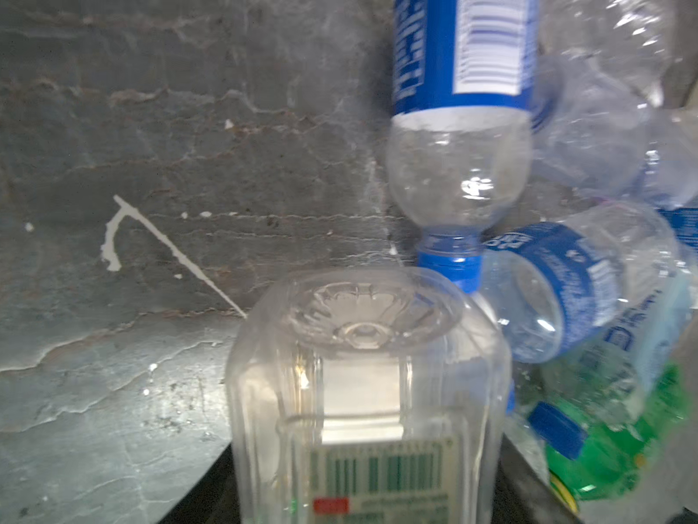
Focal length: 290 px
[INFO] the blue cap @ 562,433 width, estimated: 21 mm
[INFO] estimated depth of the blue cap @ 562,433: 192 mm
